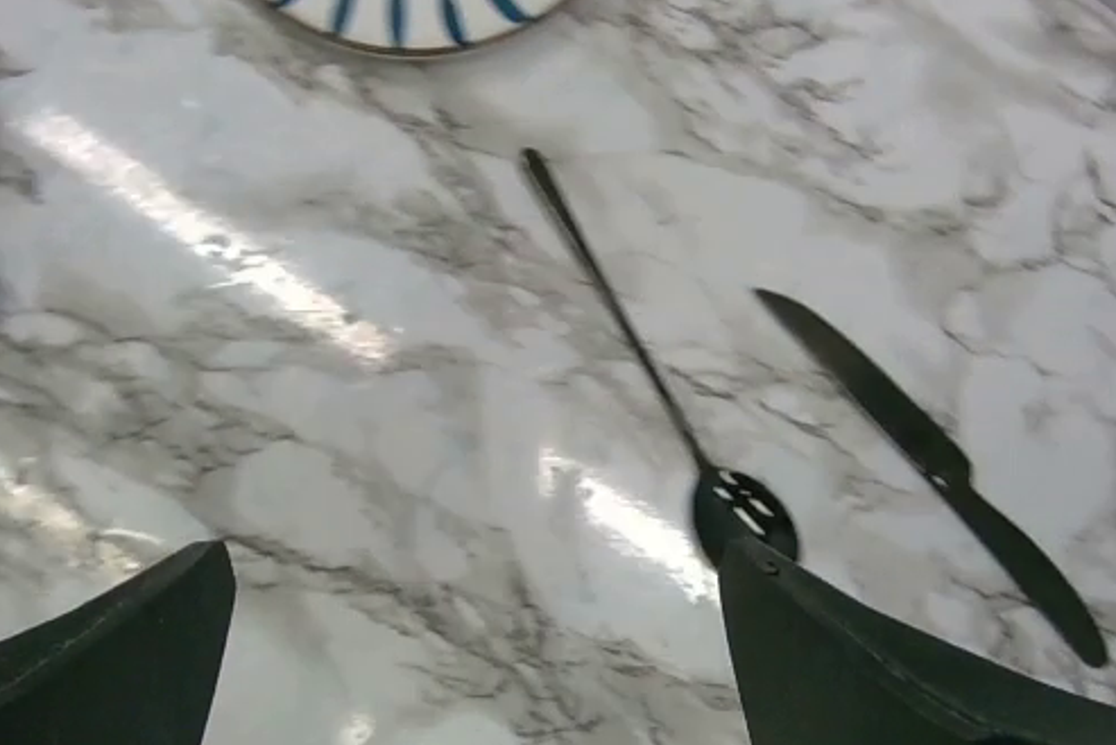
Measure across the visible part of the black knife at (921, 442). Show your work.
True span ≈ 20.1 cm
Edge pixels: (794, 300), (1106, 649)
Span in the image = √((1106 - 794)² + (649 - 300)²) = 468 px
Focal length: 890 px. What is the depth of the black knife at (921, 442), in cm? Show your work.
Distance = focal length · true span / span in the image = 890 · 20.1 / 468 = 38.2 cm
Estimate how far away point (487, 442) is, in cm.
38.0
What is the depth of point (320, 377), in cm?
38.0
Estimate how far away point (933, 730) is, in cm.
7.5
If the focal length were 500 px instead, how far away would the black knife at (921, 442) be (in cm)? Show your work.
Distance = focal length · true span / span in the image = 500 · 20.1 / 468 = 21.5 cm
